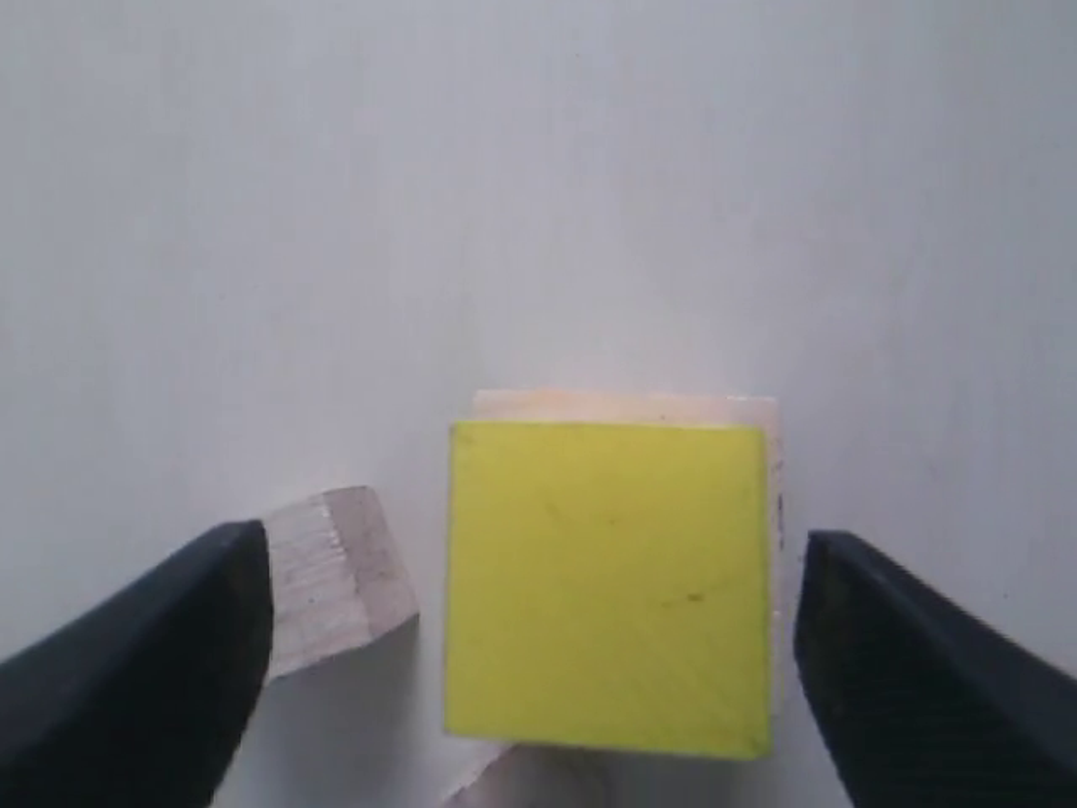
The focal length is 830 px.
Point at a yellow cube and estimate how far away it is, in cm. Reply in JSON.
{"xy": [608, 627], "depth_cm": 15.1}
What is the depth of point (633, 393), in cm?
29.3
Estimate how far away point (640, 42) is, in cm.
30.6
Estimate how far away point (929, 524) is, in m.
0.28
